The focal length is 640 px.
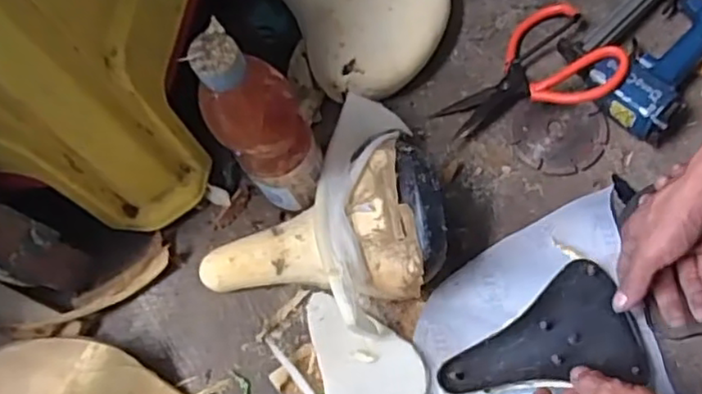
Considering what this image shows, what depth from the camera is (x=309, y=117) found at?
0.681 meters

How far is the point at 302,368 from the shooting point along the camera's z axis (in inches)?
22.94

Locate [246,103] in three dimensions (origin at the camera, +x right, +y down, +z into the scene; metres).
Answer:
(-0.069, -0.064, 0.491)

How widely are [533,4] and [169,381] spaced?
0.533 m

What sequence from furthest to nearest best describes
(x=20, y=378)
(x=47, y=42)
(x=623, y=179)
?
(x=623, y=179) > (x=20, y=378) > (x=47, y=42)

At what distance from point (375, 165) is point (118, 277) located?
0.272m

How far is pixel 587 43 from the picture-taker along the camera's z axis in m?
0.642

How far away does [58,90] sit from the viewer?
51.9cm

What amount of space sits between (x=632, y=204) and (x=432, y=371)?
25.3 centimetres

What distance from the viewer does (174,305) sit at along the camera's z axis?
0.640 meters

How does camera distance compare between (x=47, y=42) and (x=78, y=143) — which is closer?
(x=47, y=42)

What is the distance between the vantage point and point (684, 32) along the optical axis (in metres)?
0.663

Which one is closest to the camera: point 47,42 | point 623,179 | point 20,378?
point 47,42

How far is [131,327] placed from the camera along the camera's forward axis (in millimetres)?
639

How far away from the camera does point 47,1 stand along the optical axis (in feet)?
1.602

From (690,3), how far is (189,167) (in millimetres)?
540

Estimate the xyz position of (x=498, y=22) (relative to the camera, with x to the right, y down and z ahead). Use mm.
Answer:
(163, -187, 703)

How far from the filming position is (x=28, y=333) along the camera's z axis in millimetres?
617

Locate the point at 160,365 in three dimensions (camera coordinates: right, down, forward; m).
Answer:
(-0.169, 0.156, 0.616)

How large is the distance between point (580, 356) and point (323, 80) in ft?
1.211

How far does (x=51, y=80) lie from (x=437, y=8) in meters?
0.353

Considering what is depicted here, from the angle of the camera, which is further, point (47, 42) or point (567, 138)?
point (567, 138)

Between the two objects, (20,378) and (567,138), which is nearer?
(20,378)
